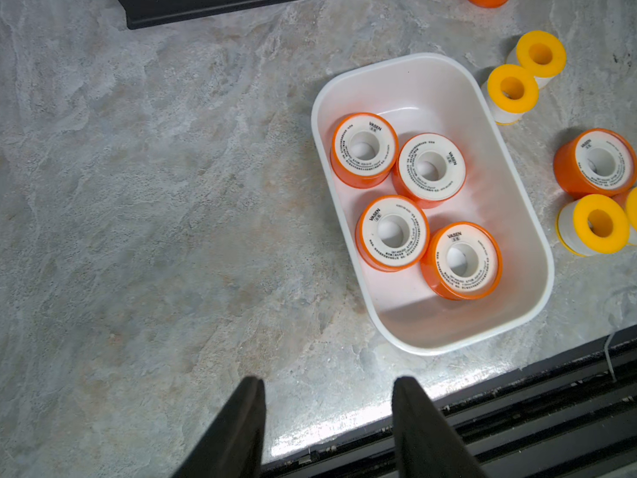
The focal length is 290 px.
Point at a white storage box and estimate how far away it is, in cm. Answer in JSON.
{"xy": [422, 89], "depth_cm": 31.2}
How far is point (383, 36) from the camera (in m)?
0.363
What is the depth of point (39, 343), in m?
0.278
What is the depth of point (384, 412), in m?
0.275
